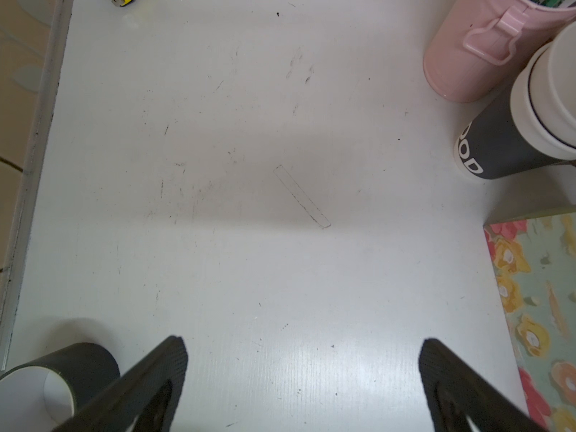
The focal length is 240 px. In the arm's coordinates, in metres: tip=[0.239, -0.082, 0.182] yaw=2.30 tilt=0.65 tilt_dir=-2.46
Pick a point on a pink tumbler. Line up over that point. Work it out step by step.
Pink tumbler: pixel (492, 33)
Where the gripper would land: (297, 295)
Offset right in the picture ≈ 0.170 m
Offset up in the picture ≈ 0.217 m
Picture right, in the arm's axes = (cos(yaw), sin(yaw)) = (cos(2.30), sin(2.30)) = (-0.666, 0.746)
Picture up, in the arm's axes = (-sin(yaw), cos(yaw)) = (-0.746, -0.666)
Move = offset right · picture right + offset up · picture up = 0.170 · (-0.666, 0.746) + 0.217 · (-0.746, -0.666) = (-0.275, -0.018) m
Target = tip + move = (0.239, -0.082) + (-0.275, -0.018) = (-0.036, -0.100) m
Distance to move = √((-0.275)² + (-0.018)²) = 0.276 m
Lined up before moving (within 0.02 m)? 0.276 ≥ 0.02, so no
